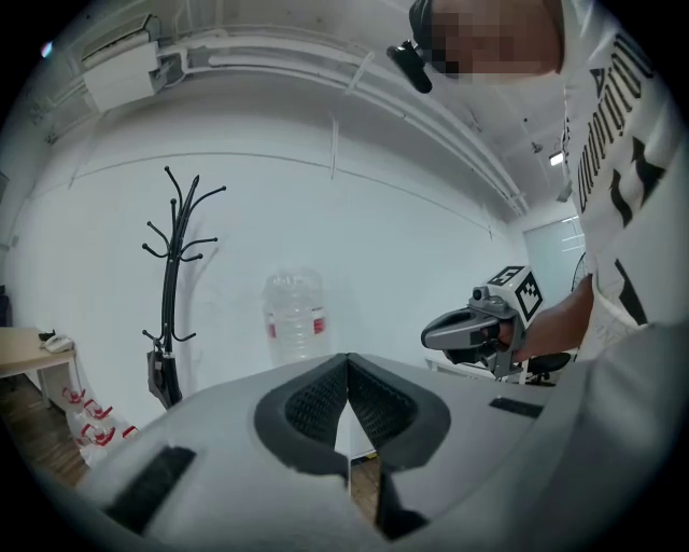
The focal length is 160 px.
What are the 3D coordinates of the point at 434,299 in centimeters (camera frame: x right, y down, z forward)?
(75.8, 20.5, 127.6)

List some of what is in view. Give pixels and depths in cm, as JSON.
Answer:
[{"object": "white wall", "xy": [431, 231], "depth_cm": 138.8}]

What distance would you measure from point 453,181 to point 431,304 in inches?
68.45

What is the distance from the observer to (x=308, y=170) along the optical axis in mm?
1002

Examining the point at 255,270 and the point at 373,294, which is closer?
the point at 255,270

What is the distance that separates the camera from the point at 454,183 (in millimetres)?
1754

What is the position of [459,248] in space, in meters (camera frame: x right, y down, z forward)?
(1.240, -0.290, 1.550)

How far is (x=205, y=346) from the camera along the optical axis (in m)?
0.63

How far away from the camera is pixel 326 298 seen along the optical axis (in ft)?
3.02

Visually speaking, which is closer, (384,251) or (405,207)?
(384,251)

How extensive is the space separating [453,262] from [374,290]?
1025mm

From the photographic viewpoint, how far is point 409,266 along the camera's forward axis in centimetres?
120.9

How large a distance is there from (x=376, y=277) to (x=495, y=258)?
2367mm

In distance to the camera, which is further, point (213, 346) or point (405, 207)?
point (405, 207)

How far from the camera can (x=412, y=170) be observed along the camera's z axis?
1.43 meters

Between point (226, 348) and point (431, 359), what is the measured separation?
138.7 cm

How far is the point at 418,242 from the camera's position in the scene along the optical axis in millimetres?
1293

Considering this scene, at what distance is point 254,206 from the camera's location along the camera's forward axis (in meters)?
0.84
